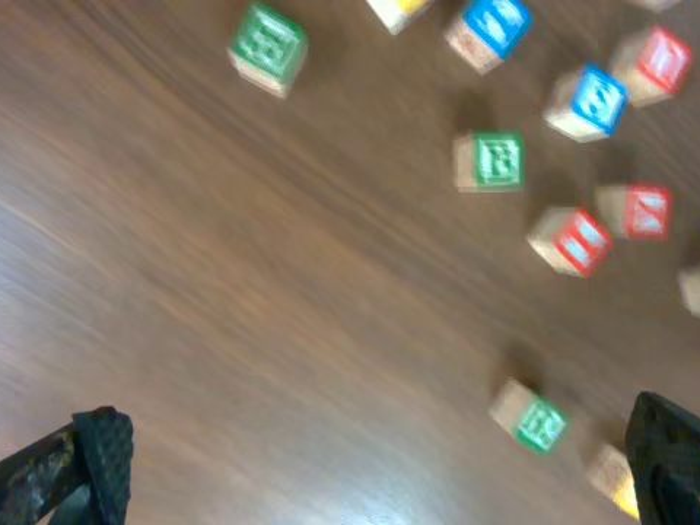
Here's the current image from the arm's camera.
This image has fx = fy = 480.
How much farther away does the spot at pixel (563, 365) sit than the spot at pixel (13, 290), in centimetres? 5.5 cm
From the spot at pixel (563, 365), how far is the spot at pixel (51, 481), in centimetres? 32.5 cm
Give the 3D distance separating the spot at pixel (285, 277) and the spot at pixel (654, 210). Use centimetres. 23.9 cm
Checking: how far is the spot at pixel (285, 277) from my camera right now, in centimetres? 29.7 cm
